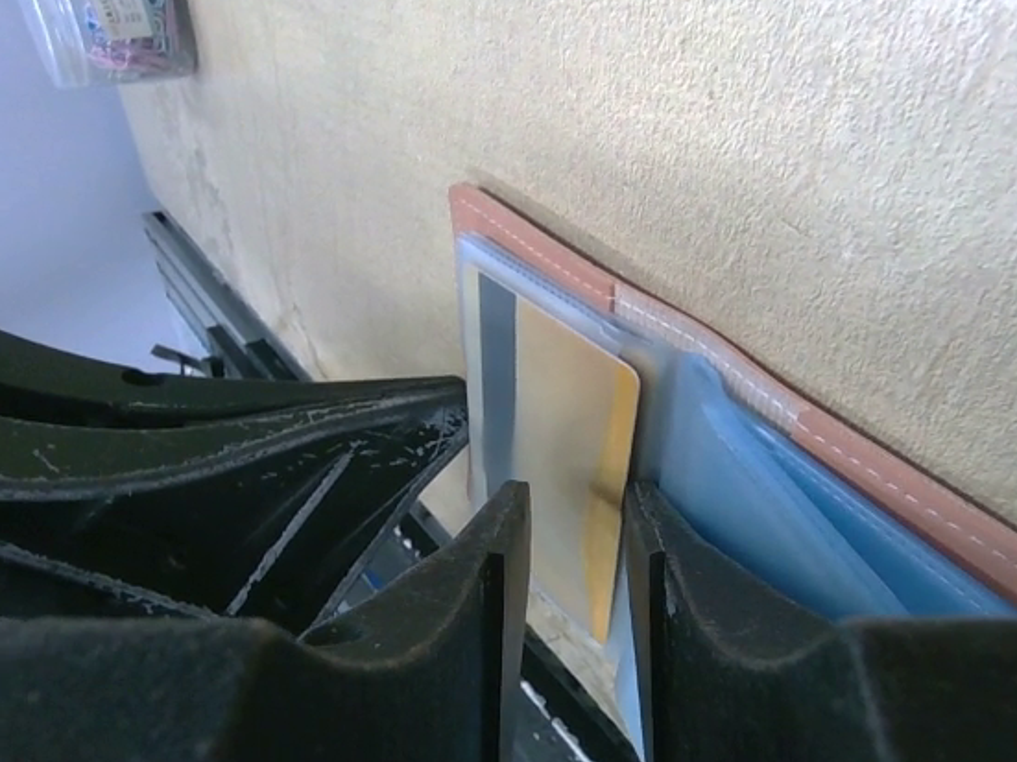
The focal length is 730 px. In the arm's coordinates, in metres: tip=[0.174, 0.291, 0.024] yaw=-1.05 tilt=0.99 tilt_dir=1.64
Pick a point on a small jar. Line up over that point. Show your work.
Small jar: pixel (109, 24)
Going straight down, the gripper lands at: (609, 480)
Error right in the picture ≈ -0.287 m
Error up in the picture ≈ 0.084 m
Picture right, in the arm's axes = (cos(yaw), sin(yaw)) = (cos(-1.05), sin(-1.05)) = (0.498, -0.867)
Picture up, in the arm's axes = (-sin(yaw), cos(yaw)) = (0.867, 0.498)
Move = error right * picture right + error up * picture up = -0.287 * (0.498, -0.867) + 0.084 * (0.867, 0.498) = (-0.070, 0.291) m
Target = tip + move = (0.174, 0.291) + (-0.070, 0.291) = (0.104, 0.582) m
Length of the move = sqrt((-0.070)^2 + 0.291^2) = 0.299 m
Lined up before moving (within 0.02 m)? 0.299 >= 0.02, so no
